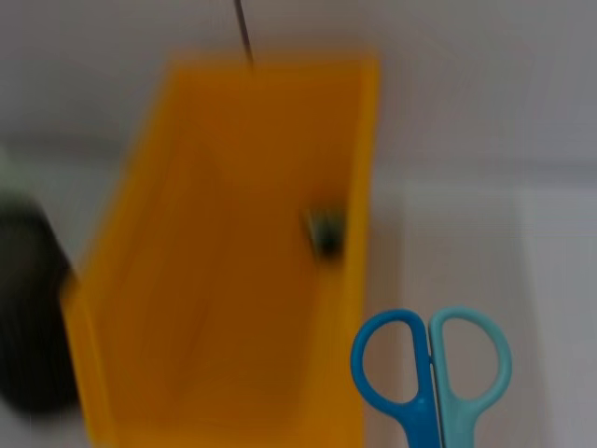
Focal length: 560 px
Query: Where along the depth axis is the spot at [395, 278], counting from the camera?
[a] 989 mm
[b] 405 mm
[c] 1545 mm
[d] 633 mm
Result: b
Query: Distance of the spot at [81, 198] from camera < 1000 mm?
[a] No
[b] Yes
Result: b
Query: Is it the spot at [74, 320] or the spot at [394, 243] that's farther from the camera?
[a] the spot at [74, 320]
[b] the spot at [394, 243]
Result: b
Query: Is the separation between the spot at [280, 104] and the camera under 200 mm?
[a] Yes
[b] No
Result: b
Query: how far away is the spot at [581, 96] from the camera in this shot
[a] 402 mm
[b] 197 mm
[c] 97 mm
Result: a
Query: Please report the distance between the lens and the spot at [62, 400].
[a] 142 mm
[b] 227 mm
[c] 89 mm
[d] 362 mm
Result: d
